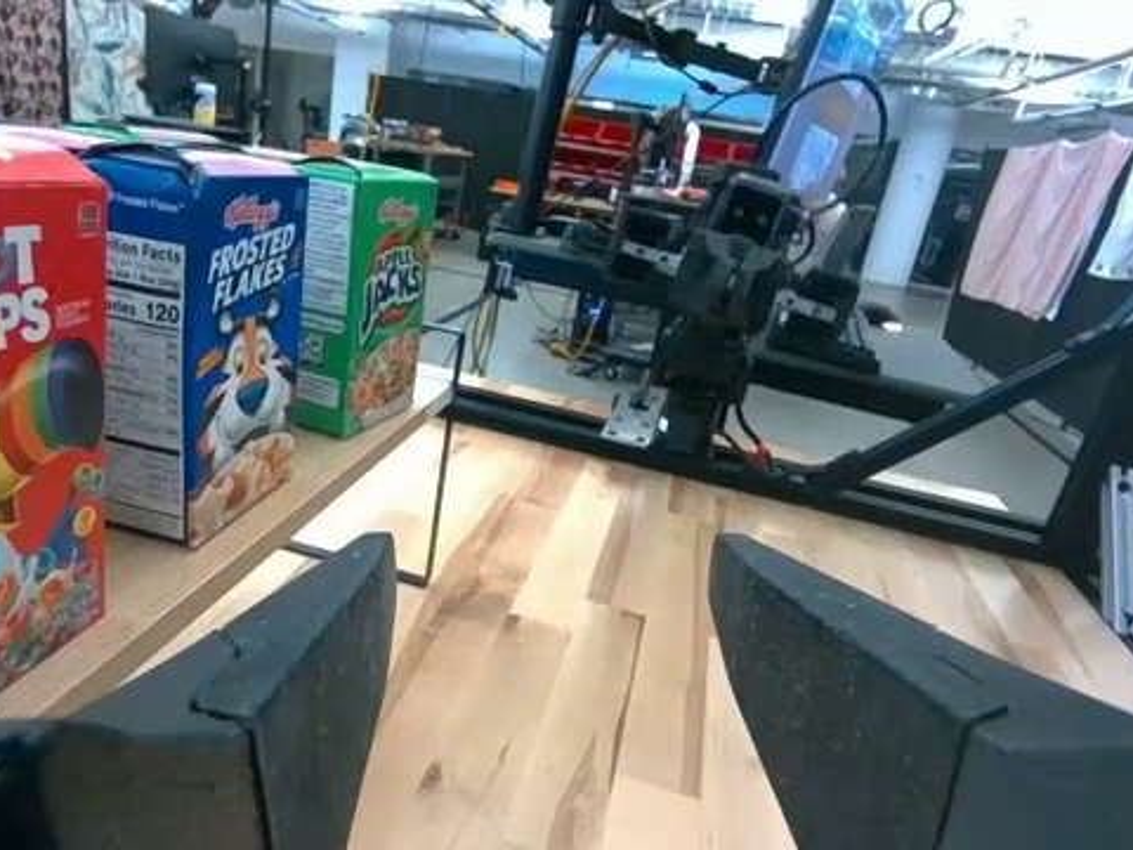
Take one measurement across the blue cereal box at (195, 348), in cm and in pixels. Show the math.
Actual size ≈ 12.4 cm
Opposite edges: (195, 152), (195, 544)
Size in the image = 544 - 152 = 392 px
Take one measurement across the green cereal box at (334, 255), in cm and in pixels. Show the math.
Actual size ≈ 12.2 cm
Opposite edges: (316, 428), (345, 159)
Size in the image = sqrt((345 - 316)^2 + (428 - 159)^2) = 271 px
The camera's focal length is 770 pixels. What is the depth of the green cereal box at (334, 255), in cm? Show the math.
Depth = focal length * actual size / size in the image = 770 * 12.2 / 271 = 34.7 cm
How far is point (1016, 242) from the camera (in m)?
4.615
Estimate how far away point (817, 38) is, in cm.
93.1
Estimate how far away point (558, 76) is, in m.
1.212
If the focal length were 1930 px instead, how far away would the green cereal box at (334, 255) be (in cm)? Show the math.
Depth = focal length * actual size / size in the image = 1930 * 12.2 / 271 = 86.9 cm
